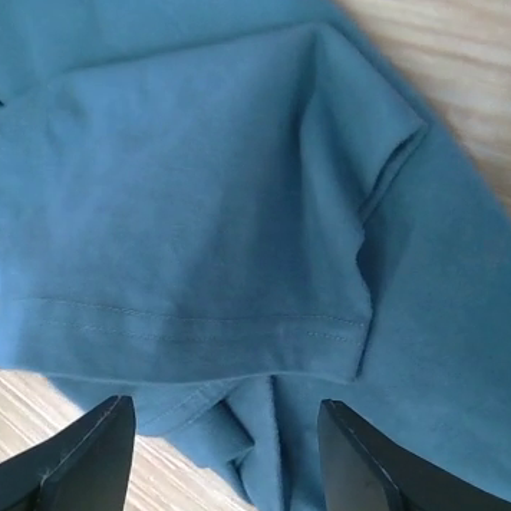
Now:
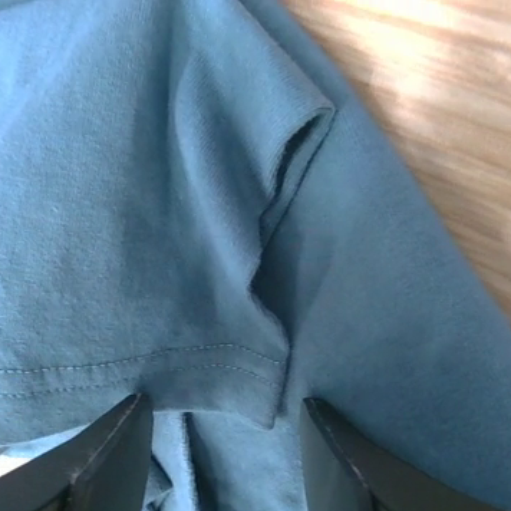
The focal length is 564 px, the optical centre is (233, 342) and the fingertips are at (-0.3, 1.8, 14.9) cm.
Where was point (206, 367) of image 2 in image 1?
[299, 335]
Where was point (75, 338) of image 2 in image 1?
[218, 294]
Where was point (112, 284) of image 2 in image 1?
[248, 254]
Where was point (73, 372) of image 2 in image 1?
[213, 324]
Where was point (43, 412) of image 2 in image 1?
[185, 358]
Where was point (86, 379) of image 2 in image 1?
[221, 332]
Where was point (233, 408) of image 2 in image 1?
[319, 368]
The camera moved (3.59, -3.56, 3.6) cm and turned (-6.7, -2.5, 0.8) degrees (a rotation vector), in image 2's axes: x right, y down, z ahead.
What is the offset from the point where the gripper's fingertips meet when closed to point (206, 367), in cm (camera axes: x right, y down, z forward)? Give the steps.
In image 1: (299, 335)
Lens distortion: small
Without the rotation = (299, 335) rotated by (6.7, 2.5, -0.8) degrees = (324, 267)
Parallax in x = 324 - 206 = 118 px
Pixels from centre = 324 - 233 = 91 px
Depth = (focal length × move right - pixels from centre × move ahead) / parallax = (564 × 3.59 - 91 × 3.6) / 118 = (2024.76 - 327.6) / 118 = 1697.16 / 118 = 14.4 cm
Right of the camera = (x - centre x) × depth / focal length = (206 - 233) × 14.4 / 564 = -0.7 cm
Down from the camera = (y - centre y) × depth / focal length = (367 - 342) × 14.4 / 564 = 0.6 cm
Offset = (right, down, depth) - fingertips = (-0.7, 0.6, 14.4) - (-0.3, 1.8, 14.9) = (-0.4, -1.2, -0.5) cm
Would the fingertips close on that exact spot? maybe
